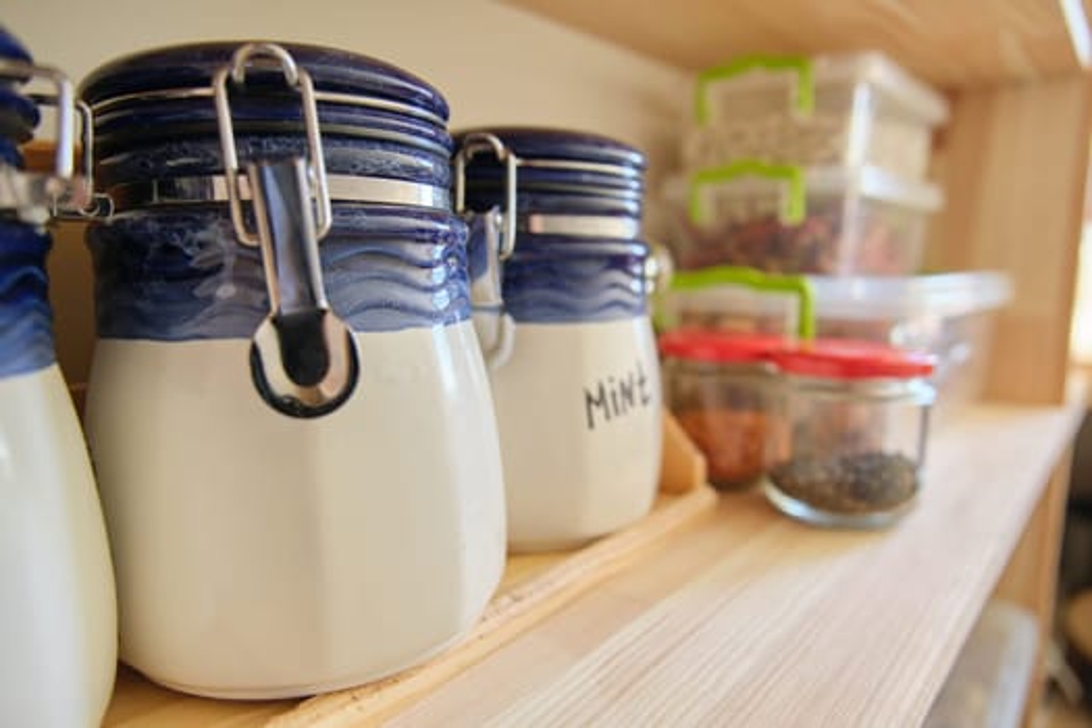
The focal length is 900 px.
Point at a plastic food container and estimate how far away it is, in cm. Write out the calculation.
Location: (868, 317)
Opposite edges: (664, 296), (993, 329)
Size in the image = √((993 − 664)² + (329 − 296)²) = 331 px
True size ≈ 19.4 cm
Distance = focal length × true size / size in the image = 900 × 19.4 / 331 = 52.7 cm
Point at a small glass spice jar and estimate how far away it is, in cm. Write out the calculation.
Location: (851, 433)
Opposite edges: (835, 525), (868, 344)
Size in the image = √((868 − 835)² + (525 − 344)²) = 184 px
True size ≈ 8.3 cm
Distance = focal length × true size / size in the image = 900 × 8.3 / 184 = 40.6 cm
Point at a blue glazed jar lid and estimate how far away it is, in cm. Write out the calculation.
Location: (219, 55)
Opposite edges: (94, 71), (444, 100)
Size in the image = √((444 − 94)² + (100 − 71)²) = 351 px
True size ≈ 8.7 cm
Distance = focal length × true size / size in the image = 900 × 8.7 / 351 = 22.3 cm
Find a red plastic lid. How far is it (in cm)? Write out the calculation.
Location: (853, 360)
Opposite edges: (772, 356), (934, 362)
Size in the image = √((934 − 772)² + (362 − 356)²) = 162 px
True size ≈ 7.1 cm
Distance = focal length × true size / size in the image = 900 × 7.1 / 162 = 39.4 cm
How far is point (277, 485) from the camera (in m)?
0.226
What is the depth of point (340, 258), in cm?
23.0
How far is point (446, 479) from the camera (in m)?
0.247
